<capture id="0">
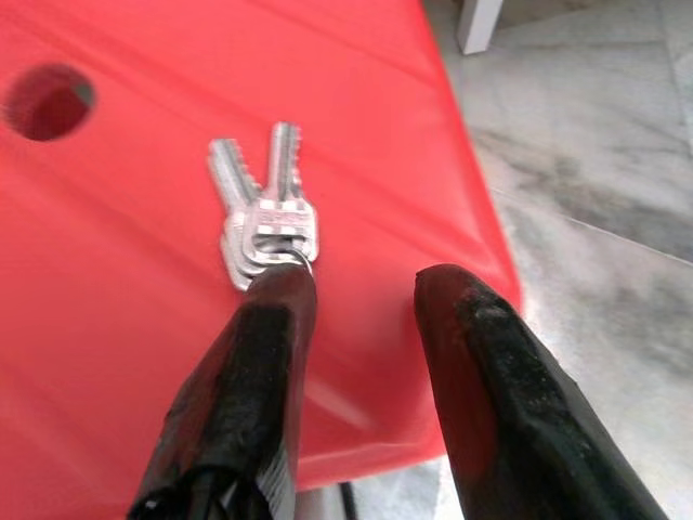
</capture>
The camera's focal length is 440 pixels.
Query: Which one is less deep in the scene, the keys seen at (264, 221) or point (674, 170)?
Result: the keys seen at (264, 221)
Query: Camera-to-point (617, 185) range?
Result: ~60.7 centimetres
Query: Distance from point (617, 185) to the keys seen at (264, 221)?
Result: ~63.7 centimetres
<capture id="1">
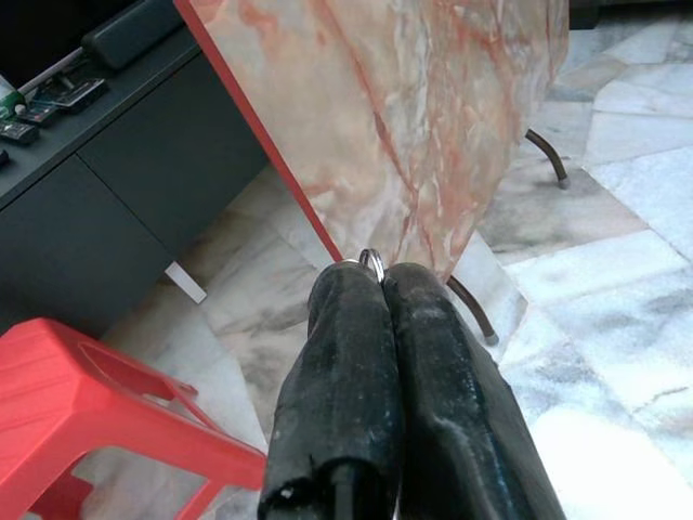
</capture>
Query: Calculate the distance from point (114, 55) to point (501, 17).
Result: ~79.7 centimetres
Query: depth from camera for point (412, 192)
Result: ~57.4 centimetres
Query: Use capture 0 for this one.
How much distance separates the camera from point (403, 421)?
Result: ~10.4 centimetres
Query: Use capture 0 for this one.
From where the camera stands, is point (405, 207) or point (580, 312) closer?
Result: point (405, 207)
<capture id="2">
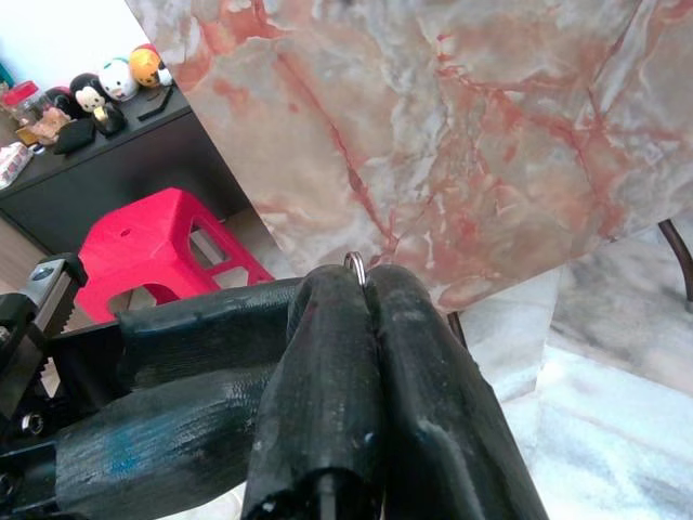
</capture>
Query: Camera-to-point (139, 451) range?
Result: ~9.0 centimetres
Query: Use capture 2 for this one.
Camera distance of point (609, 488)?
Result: ~70.5 centimetres
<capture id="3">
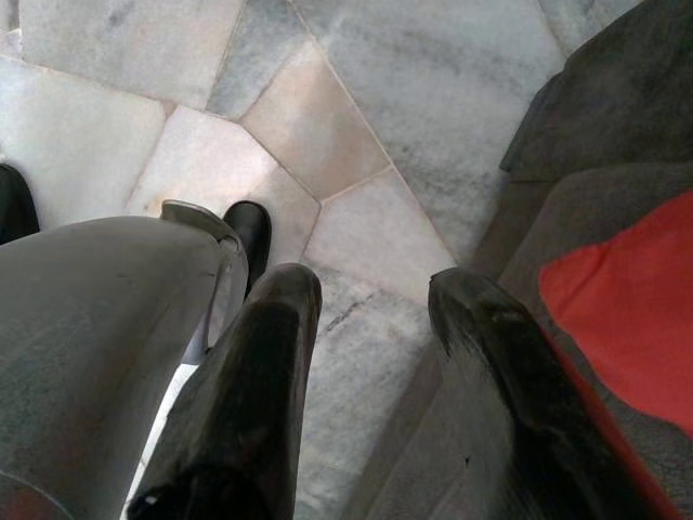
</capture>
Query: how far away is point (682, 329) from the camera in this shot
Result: ~17.7 centimetres
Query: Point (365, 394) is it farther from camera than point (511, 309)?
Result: yep
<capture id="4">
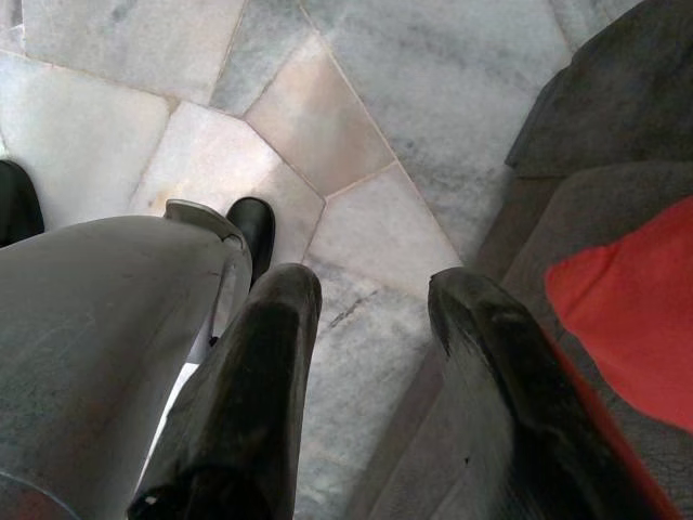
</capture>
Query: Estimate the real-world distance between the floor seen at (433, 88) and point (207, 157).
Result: ~31.7 centimetres
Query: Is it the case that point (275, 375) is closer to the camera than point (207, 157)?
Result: yep
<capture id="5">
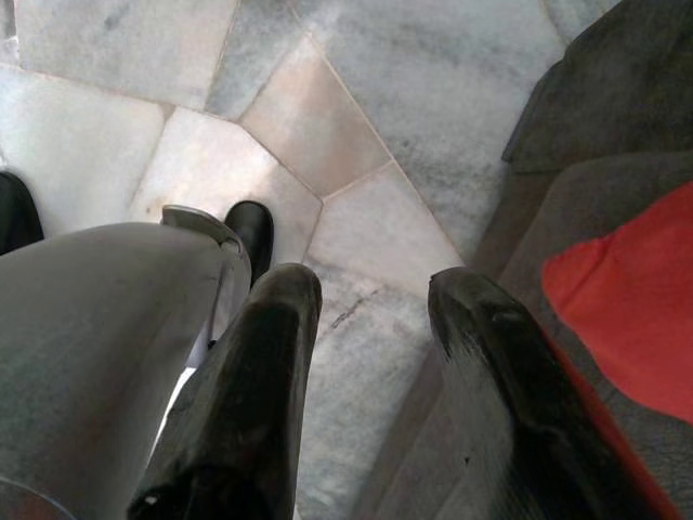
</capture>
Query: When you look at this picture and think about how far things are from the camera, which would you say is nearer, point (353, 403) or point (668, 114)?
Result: point (668, 114)
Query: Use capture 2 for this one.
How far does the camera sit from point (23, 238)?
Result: ~123.6 centimetres
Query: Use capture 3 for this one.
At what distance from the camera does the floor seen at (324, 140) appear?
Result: ~59.6 centimetres
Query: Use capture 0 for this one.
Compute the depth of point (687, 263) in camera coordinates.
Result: ~56.6 centimetres
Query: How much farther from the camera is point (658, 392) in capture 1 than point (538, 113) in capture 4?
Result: 19.1 centimetres
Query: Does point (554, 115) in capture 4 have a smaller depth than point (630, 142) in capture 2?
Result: yep
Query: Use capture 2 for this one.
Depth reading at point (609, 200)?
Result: ~69.9 centimetres
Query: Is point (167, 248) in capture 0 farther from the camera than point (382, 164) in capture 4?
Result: nope
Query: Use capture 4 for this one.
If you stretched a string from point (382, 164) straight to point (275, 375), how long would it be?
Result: ~56.8 centimetres
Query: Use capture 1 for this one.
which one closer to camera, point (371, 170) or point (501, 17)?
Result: point (371, 170)
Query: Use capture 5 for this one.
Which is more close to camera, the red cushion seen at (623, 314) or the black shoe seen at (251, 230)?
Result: the red cushion
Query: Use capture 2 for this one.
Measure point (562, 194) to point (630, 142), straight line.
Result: ~11.7 centimetres
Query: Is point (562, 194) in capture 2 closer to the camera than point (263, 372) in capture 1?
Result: yep
